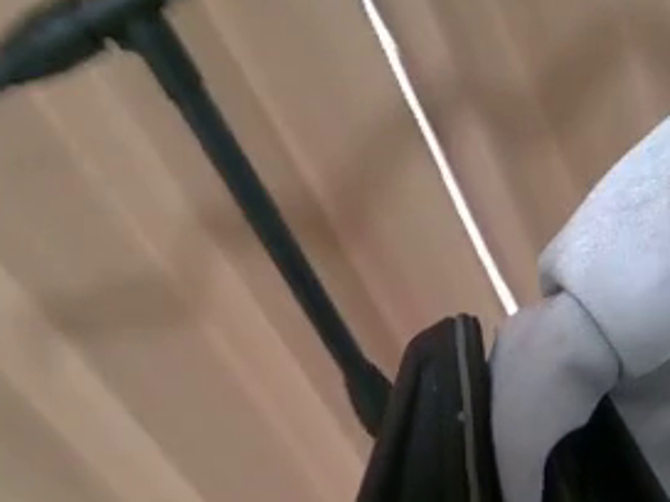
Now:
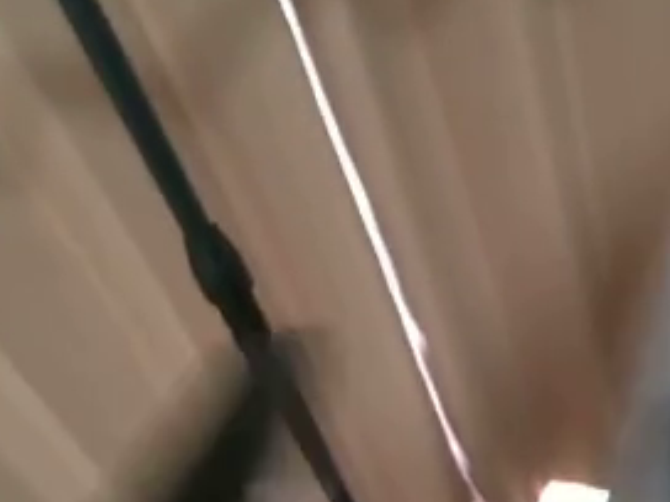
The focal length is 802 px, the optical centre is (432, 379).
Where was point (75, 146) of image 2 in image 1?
[239, 279]
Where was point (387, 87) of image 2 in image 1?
[525, 199]
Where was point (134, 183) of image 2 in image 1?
[291, 307]
